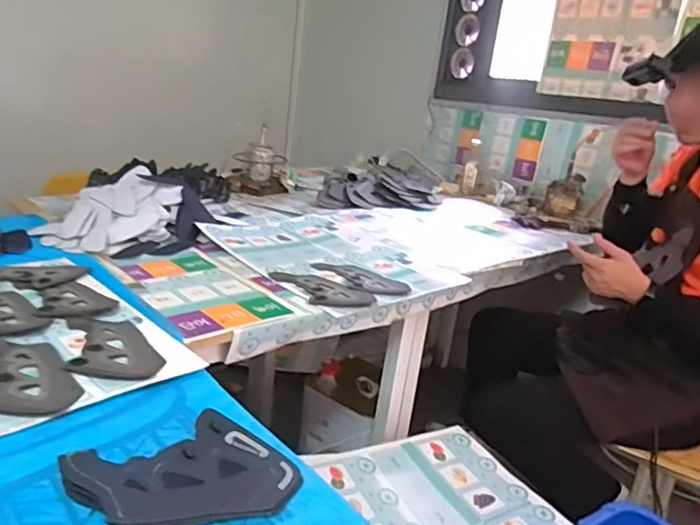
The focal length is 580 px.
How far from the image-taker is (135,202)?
1339 mm

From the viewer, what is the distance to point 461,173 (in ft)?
7.892

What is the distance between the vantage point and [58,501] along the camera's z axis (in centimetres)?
51.0

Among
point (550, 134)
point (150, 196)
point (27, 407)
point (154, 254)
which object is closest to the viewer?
point (27, 407)

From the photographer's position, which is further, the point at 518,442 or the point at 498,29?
the point at 498,29

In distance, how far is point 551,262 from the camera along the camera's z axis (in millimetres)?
1645

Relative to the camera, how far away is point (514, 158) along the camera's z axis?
2.332m

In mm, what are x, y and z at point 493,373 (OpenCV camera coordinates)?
(417, 329, 1764)

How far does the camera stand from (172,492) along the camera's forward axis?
0.521 m

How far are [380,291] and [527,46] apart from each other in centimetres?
156.9

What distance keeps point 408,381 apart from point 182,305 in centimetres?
59.2

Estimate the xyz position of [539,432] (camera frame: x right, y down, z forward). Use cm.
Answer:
(50.8, 46.3, 163.8)

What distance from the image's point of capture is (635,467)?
1449 mm

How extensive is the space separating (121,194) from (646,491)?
141.6 centimetres

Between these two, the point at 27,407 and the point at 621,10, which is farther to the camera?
the point at 621,10

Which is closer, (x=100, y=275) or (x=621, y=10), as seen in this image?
(x=100, y=275)

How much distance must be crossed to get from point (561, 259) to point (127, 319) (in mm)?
1224

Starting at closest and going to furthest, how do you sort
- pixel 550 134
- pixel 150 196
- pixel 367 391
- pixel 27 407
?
pixel 27 407, pixel 150 196, pixel 367 391, pixel 550 134

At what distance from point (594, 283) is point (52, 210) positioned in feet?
4.511

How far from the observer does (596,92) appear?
2.124 metres

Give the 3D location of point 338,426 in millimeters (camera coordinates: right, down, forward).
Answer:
(-33, 423, 1492)

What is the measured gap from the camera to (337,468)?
1152 millimetres

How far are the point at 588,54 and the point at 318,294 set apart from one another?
5.193 ft
